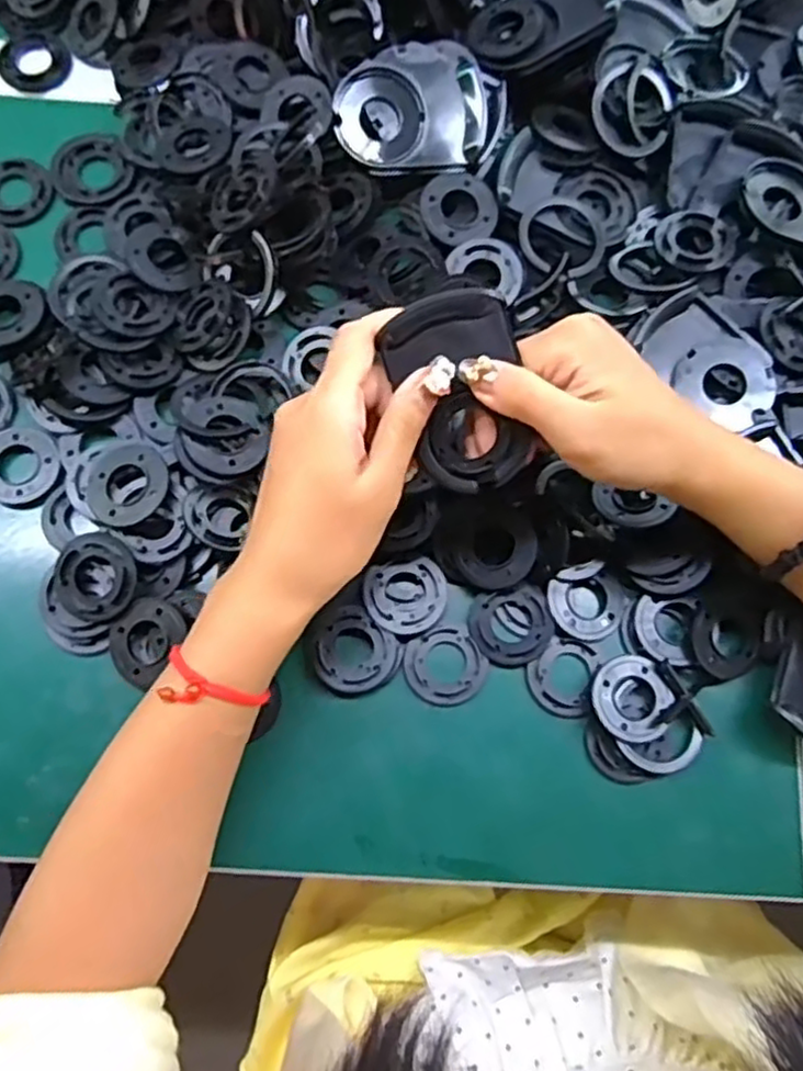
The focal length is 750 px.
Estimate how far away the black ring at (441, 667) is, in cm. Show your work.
Edges: (403, 666), (489, 666)
Physical size ~ 4.6 cm
Size in the image = 489 - 403 = 86 px
Distance = focal length * physical size / size in the image = 750 * 4.6 / 86 = 40.1 cm
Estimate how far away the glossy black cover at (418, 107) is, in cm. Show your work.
Edges: (331, 107), (506, 107)
Physical size ~ 10.1 cm
Size in the image = 506 - 331 = 175 px
Distance = focal length * physical size / size in the image = 750 * 10.1 / 175 = 43.3 cm
